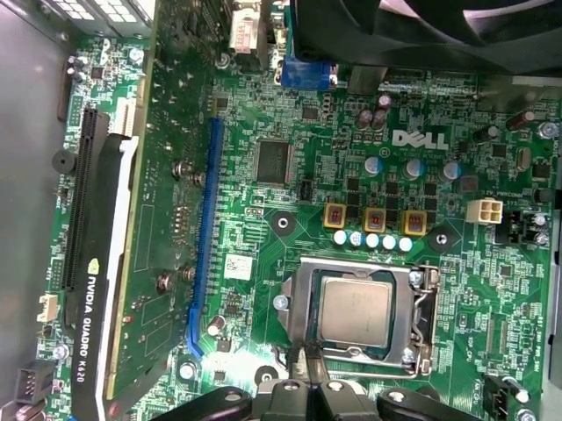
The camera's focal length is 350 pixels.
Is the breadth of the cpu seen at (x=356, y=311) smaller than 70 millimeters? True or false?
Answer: True.
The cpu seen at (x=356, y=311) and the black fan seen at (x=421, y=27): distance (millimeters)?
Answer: 116
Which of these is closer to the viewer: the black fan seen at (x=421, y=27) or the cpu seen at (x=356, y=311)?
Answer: black fan
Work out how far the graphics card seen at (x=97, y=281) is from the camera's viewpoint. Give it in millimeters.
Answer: 102
